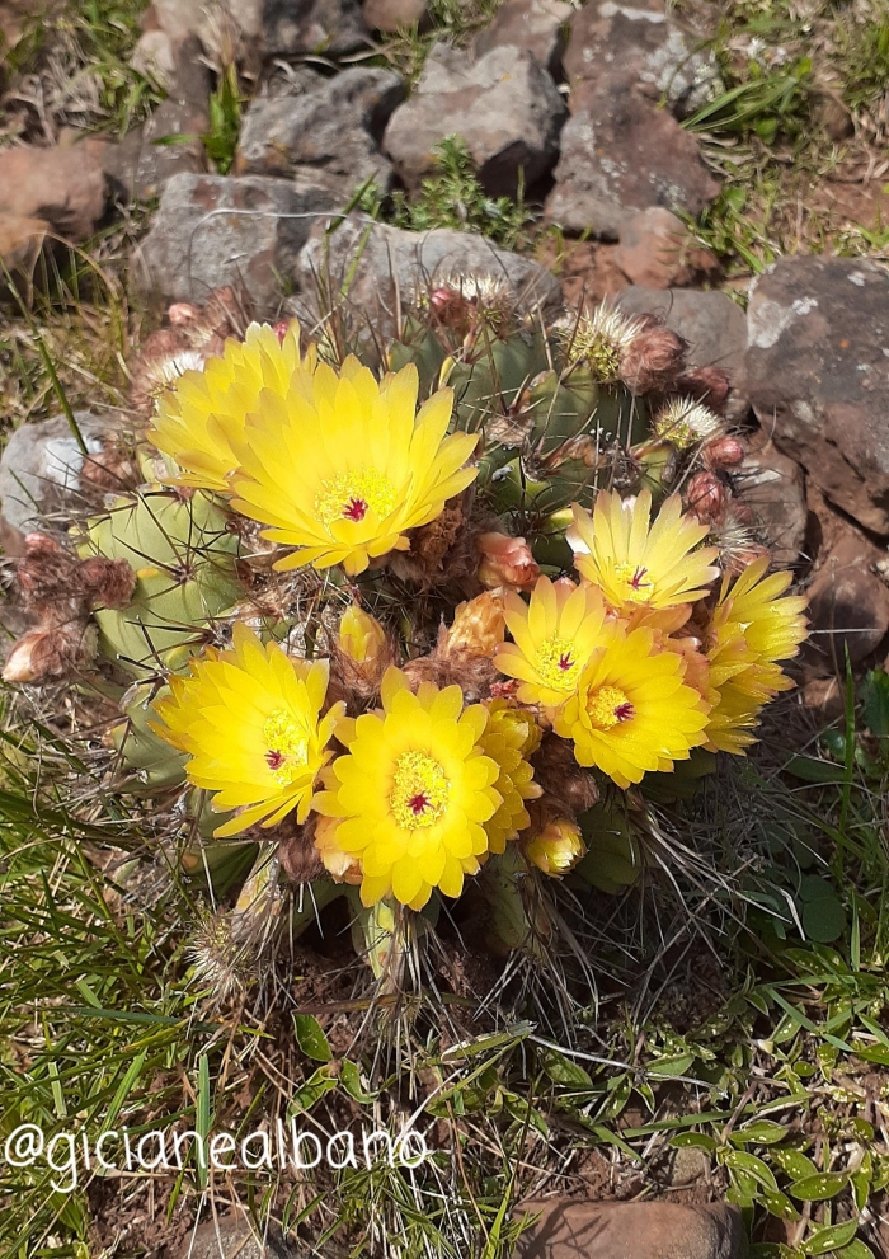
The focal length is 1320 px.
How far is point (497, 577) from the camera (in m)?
0.346
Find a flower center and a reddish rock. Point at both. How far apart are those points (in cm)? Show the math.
Flower center: pixel (418, 790), depth ~ 32.3 cm
Reddish rock: pixel (625, 164), depth ~ 65.5 cm
Offset in the image plane ~ 28.7 cm
Depth offset = 65.5 - 32.3 = 33.2 cm
Straight-line distance = sqrt(offset in the image plane**2 + depth offset**2) = sqrt(28.7**2 + 33.2**2) = 43.9 cm
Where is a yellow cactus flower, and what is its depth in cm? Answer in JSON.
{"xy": [351, 466], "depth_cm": 34.3}
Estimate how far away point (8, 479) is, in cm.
54.6
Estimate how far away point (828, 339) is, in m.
0.528
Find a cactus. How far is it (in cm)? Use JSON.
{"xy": [164, 578], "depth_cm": 38.4}
